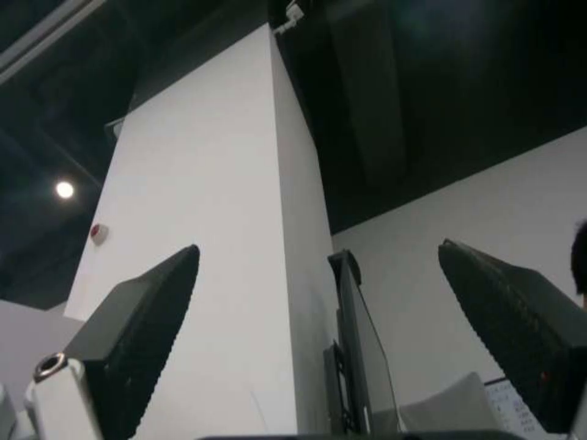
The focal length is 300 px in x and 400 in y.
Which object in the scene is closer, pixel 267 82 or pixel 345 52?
pixel 267 82

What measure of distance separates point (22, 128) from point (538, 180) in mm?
4490

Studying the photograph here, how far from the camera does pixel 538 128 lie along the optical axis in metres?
2.665

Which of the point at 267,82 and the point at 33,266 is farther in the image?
the point at 33,266

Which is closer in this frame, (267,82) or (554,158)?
(267,82)

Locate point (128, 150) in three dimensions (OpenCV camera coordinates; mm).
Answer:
(-1010, -318, 1792)

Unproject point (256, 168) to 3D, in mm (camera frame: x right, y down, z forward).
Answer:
(-156, -158, 1223)

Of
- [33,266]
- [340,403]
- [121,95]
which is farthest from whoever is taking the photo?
[33,266]

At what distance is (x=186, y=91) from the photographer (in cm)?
178.3

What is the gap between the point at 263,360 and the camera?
90.0cm

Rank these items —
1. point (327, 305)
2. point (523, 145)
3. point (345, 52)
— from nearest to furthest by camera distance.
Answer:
point (327, 305) → point (345, 52) → point (523, 145)

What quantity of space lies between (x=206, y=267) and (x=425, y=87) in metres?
2.086

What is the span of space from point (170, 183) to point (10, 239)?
10.048ft

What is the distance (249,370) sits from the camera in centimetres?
90.4

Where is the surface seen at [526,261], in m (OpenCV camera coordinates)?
(1.896, 0.252, 2.384)

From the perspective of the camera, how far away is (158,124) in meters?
1.768

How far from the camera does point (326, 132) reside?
101.69 inches

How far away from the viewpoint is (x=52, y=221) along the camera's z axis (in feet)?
10.162

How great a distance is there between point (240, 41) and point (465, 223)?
2308mm

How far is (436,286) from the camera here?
2622 millimetres

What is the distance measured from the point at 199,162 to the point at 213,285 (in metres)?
0.543

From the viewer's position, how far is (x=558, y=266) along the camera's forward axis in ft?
7.550

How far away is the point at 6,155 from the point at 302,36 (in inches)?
106.52
